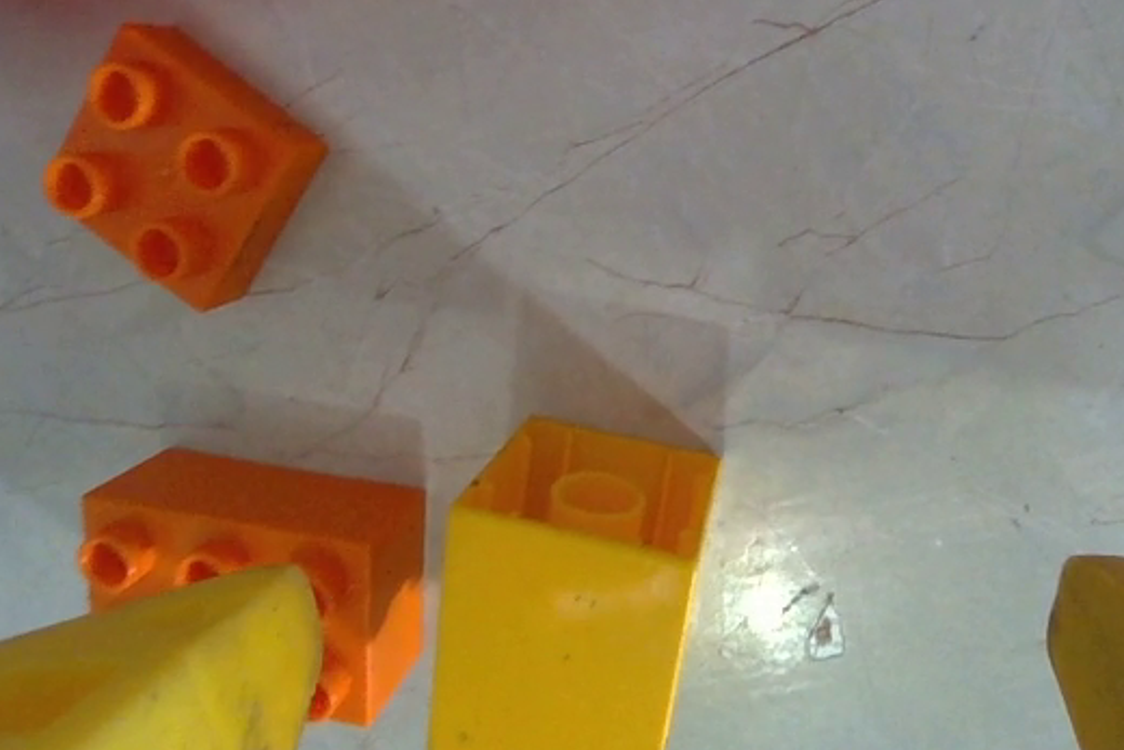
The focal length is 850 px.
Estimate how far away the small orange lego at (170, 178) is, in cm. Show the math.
Actual size ≈ 3.2 cm
Opposite edges: (121, 251), (239, 78)
Size in the image = √((239 - 121)² + (251 - 78)²) = 209 px
Distance = focal length · actual size / size in the image = 850 · 3.2 / 209 = 13.0 cm
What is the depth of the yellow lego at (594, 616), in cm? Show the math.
Actual size ≈ 3.1 cm
Opposite edges: (442, 587), (686, 634)
Size in the image = √((686 - 442)² + (634 - 587)²) = 248 px
Distance = focal length · actual size / size in the image = 850 · 3.1 / 248 = 10.6 cm
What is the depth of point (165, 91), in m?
0.122
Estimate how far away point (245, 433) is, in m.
0.144
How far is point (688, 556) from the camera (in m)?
0.103
